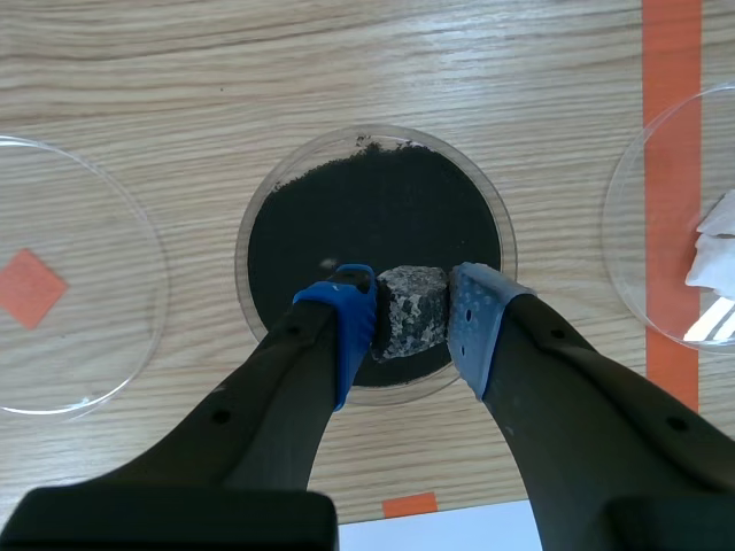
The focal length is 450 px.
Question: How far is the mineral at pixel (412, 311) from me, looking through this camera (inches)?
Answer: 5.5

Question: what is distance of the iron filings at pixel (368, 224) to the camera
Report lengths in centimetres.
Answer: 15.8

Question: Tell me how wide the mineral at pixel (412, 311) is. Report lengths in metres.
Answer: 0.023

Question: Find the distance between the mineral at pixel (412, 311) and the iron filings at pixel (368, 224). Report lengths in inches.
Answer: 1.5

